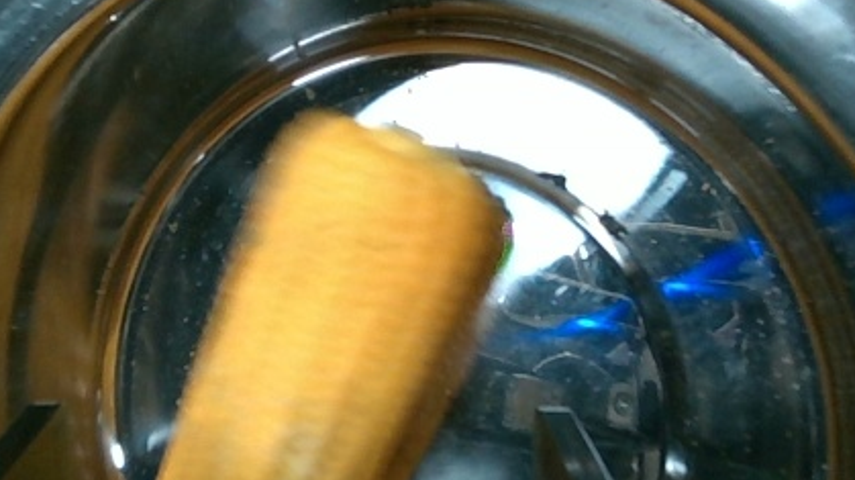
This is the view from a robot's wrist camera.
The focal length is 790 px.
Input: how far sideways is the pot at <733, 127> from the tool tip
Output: Something like 8.7 cm right.
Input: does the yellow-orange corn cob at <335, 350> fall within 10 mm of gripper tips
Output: no
